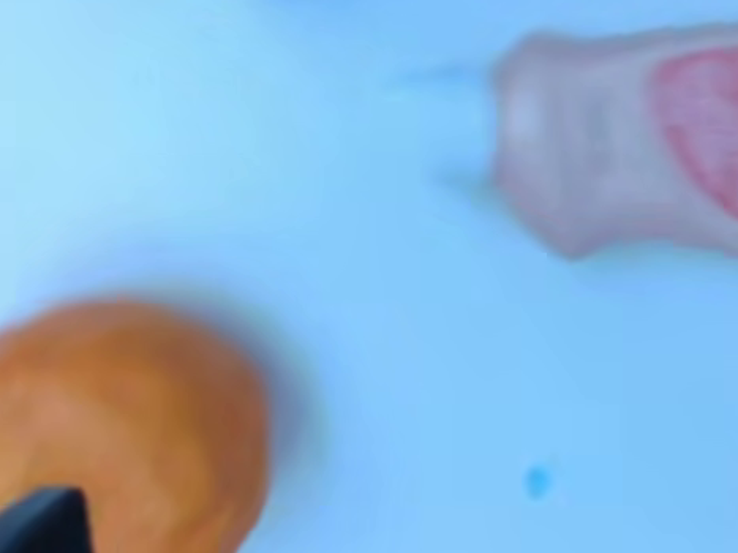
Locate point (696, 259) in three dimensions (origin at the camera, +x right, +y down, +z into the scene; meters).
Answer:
(0.081, -0.004, 0.234)

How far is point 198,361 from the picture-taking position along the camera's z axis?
0.215 m

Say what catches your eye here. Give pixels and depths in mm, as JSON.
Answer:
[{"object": "orange", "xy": [97, 444], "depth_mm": 190}, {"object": "pink tube", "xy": [719, 142], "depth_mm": 206}]

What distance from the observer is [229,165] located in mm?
236

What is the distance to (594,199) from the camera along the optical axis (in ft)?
0.688

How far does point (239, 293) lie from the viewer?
9.50 inches

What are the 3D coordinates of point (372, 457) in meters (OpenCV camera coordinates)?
(0.001, 0.047, 0.247)

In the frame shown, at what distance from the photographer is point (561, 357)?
0.240 m

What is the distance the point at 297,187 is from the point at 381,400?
2.30 inches

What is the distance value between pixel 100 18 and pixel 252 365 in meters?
0.090

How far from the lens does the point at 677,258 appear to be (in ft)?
0.766

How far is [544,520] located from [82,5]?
0.563 ft

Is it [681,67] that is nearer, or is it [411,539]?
[681,67]

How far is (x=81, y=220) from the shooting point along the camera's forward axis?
0.239 meters

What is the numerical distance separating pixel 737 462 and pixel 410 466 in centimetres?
8.5

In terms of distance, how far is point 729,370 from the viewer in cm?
23.9
